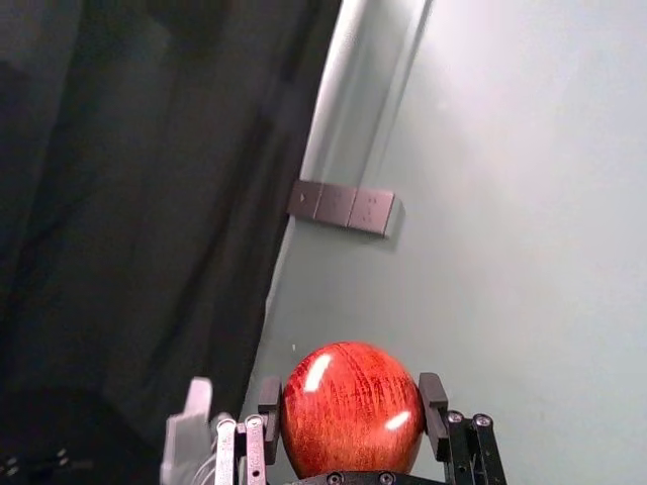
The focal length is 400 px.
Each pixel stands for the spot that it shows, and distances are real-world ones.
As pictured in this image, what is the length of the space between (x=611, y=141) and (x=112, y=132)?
866 millimetres

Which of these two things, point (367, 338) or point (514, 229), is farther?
point (367, 338)

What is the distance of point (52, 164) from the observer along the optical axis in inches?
26.12

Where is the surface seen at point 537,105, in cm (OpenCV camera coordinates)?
(39.5, -25.4, 72.7)

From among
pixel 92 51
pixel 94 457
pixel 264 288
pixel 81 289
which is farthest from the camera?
pixel 264 288

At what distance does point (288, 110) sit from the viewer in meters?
0.932

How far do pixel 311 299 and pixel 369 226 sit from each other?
221 mm

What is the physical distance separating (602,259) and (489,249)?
0.171m

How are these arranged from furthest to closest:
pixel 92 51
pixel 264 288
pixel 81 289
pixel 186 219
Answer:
pixel 264 288
pixel 186 219
pixel 81 289
pixel 92 51

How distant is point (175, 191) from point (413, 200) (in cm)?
49.1

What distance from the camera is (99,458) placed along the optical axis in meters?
0.602

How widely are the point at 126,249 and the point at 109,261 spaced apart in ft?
0.125

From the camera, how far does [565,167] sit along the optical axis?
0.685 m

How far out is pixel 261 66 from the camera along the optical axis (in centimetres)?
88.0

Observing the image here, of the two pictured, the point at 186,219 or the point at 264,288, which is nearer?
the point at 186,219

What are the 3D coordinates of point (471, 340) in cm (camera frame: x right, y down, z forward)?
(26.9, 17.5, 71.7)

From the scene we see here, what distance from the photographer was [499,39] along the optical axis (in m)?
0.786

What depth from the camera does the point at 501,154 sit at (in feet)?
2.450

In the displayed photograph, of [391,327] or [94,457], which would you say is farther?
[391,327]

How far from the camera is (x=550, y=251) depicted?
2.216ft

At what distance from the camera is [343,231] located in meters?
0.898

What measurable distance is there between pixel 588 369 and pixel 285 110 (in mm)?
780

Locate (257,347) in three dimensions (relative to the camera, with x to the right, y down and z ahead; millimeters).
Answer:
(-154, 245, 940)
